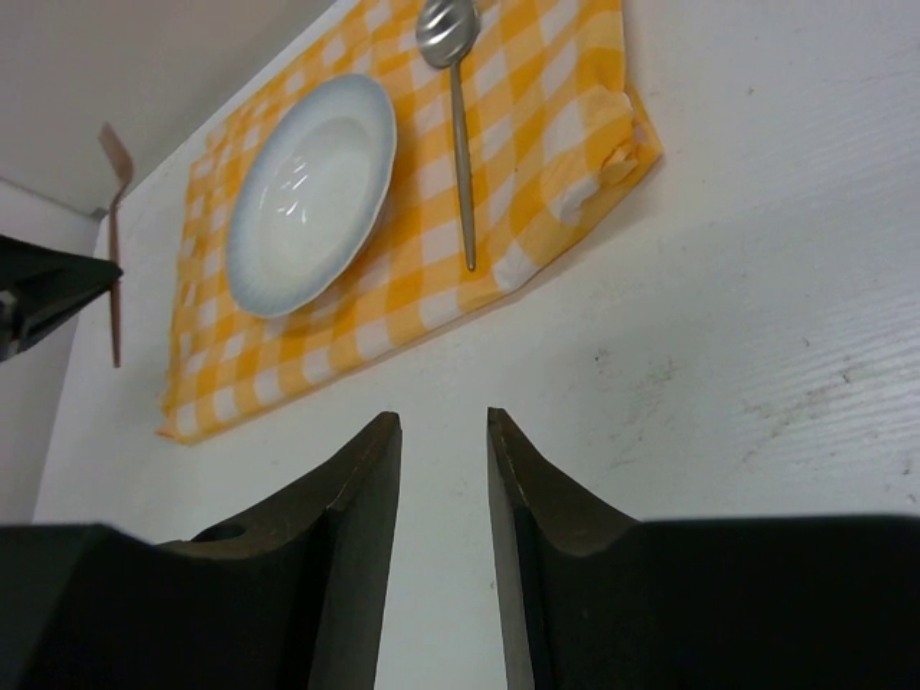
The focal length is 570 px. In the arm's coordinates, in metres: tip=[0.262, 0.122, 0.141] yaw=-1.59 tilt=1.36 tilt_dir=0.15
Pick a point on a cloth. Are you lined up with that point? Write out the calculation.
Cloth: pixel (564, 140)
Spot straight below the gripper: (633, 488)
Error right in the image: about 0.007 m, ignoring height (the point only appears left of the landing spot because of the viewpoint)
Error up in the image: about 0.153 m
Image right, in the arm's axes = (cos(yaw), sin(yaw)) = (cos(-1.59), sin(-1.59)) = (-0.019, -1.000)
Image up, in the arm's axes = (-sin(yaw), cos(yaw)) = (1.000, -0.019)
Move = error right * image right + error up * image up = 0.007 * (-0.019, -1.000) + 0.153 * (1.000, -0.019) = (0.153, -0.010) m
New position = tip + move = (0.262, 0.122) + (0.153, -0.010) = (0.415, 0.112) m
Distance to move = sqrt(0.153^2 + (-0.010)^2) = 0.153 m
Lined up (within 0.02 m)? 0.153 >= 0.02, so no
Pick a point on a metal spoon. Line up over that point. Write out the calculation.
Metal spoon: pixel (449, 22)
Spot straight below the gripper: (633, 488)
Error right in the image: about -0.067 m
Error up in the image: about 0.306 m
Image right, in the arm's axes = (cos(yaw), sin(yaw)) = (cos(-1.59), sin(-1.59)) = (-0.019, -1.000)
Image up, in the arm's axes = (-sin(yaw), cos(yaw)) = (1.000, -0.019)
Move = error right * image right + error up * image up = -0.067 * (-0.019, -1.000) + 0.306 * (1.000, -0.019) = (0.307, 0.061) m
New position = tip + move = (0.262, 0.122) + (0.307, 0.061) = (0.569, 0.183) m
Distance to move = sqrt(0.307^2 + 0.061^2) = 0.313 m
Already lined up (within 0.02 m)? 0.313 >= 0.02, so no
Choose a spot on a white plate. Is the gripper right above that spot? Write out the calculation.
White plate: pixel (311, 197)
Spot straight below the gripper: (633, 488)
Error right in the image: about -0.206 m
Error up in the image: about 0.236 m
Image right, in the arm's axes = (cos(yaw), sin(yaw)) = (cos(-1.59), sin(-1.59)) = (-0.019, -1.000)
Image up, in the arm's axes = (-sin(yaw), cos(yaw)) = (1.000, -0.019)
Move = error right * image right + error up * image up = -0.206 * (-0.019, -1.000) + 0.236 * (1.000, -0.019) = (0.240, 0.202) m
New position = tip + move = (0.262, 0.122) + (0.240, 0.202) = (0.502, 0.324) m
Distance to move = sqrt(0.240^2 + 0.202^2) = 0.314 m
Lined up (within 0.02 m)? 0.314 >= 0.02, so no
